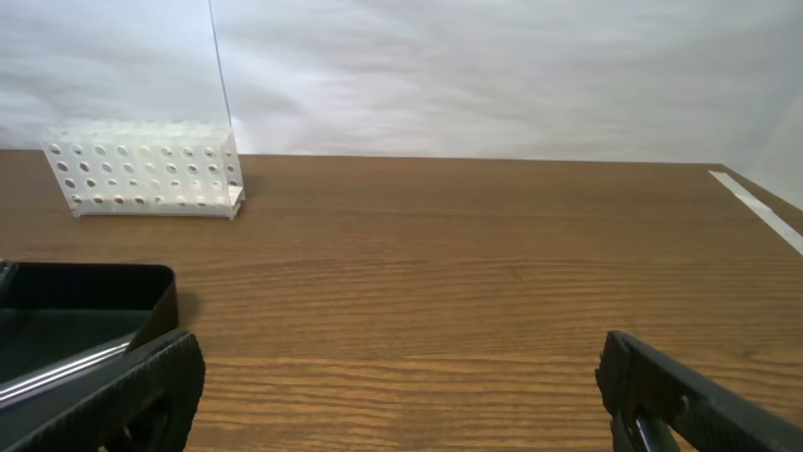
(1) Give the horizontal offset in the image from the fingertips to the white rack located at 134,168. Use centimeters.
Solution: 28.8 cm left.
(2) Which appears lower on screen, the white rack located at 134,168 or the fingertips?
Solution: The fingertips.
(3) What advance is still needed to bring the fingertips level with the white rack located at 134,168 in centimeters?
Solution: 33.4 cm.
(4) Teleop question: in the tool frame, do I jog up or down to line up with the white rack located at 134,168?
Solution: Down.
